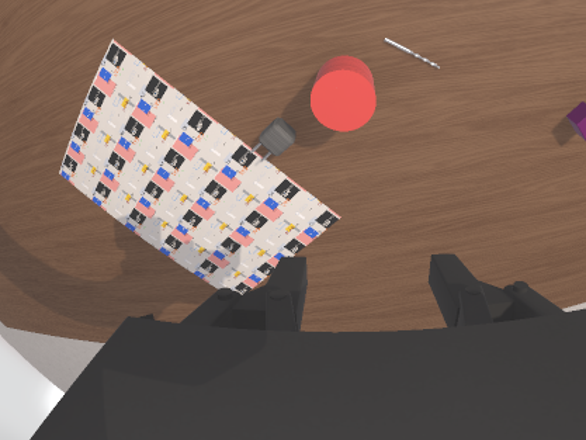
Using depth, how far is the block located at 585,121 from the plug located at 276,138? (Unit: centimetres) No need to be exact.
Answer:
Approximately 29 centimetres.
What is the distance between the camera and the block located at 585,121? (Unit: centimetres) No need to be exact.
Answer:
Approximately 25 centimetres.
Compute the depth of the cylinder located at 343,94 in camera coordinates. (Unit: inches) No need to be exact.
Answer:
Approximately 10 inches.
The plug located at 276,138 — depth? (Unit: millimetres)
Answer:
Approximately 314 millimetres.
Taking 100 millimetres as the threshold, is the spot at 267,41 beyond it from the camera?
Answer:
Yes.
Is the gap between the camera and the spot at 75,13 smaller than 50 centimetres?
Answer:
Yes.
